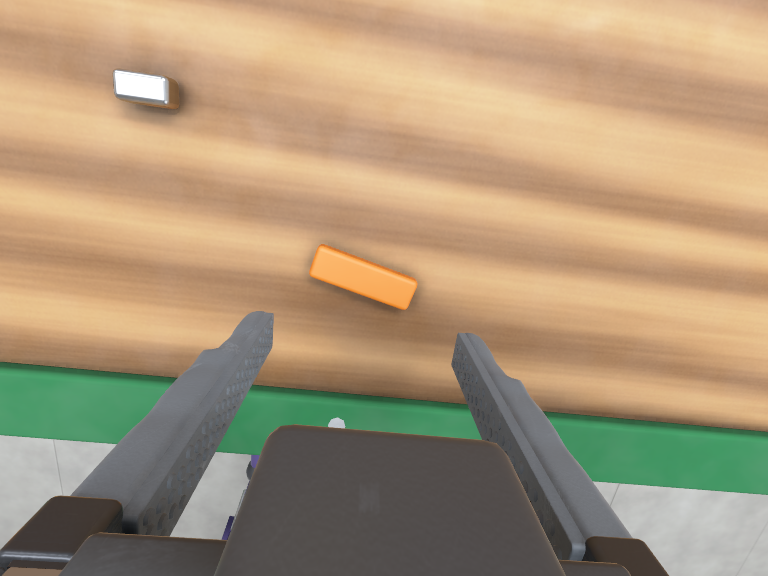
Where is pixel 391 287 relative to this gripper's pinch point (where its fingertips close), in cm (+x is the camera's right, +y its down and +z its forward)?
(1.3, -2.3, 5.0)

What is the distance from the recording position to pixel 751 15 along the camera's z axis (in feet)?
0.619

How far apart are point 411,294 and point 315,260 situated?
0.059 meters

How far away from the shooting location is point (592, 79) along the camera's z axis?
0.641ft

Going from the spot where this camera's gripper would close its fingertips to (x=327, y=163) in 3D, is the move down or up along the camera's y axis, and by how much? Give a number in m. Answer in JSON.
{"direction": "up", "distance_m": 0.091}

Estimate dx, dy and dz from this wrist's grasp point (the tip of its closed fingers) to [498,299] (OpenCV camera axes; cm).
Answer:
(8.0, -1.6, 6.5)

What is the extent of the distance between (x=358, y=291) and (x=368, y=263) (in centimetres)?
1.7

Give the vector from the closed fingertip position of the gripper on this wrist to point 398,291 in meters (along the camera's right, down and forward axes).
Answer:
(0.017, -0.021, 0.050)

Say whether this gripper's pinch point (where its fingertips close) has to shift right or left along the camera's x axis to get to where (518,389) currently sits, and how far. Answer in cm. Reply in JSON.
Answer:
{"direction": "right", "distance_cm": 5.4}

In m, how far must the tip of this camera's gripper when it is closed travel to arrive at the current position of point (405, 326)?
0.072

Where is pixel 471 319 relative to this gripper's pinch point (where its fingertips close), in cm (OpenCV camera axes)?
(6.4, -0.3, 6.9)

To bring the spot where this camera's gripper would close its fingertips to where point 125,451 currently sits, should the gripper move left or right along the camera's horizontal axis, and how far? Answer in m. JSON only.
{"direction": "left", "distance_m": 0.047}

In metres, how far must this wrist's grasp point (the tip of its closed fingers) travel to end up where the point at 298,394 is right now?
0.096

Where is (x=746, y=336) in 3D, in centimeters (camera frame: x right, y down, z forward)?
(24.0, 3.2, 24.6)

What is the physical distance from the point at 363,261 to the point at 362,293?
19 mm

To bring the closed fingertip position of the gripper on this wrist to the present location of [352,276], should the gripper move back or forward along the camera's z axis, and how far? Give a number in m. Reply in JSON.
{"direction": "forward", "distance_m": 0.047}

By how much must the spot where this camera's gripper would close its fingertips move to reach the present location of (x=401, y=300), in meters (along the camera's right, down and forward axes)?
(0.019, -0.016, 0.052)

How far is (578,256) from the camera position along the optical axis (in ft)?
0.738

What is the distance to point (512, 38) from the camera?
0.617 feet

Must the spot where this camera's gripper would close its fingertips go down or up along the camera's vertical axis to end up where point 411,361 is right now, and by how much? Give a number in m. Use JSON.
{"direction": "down", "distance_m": 0.025}
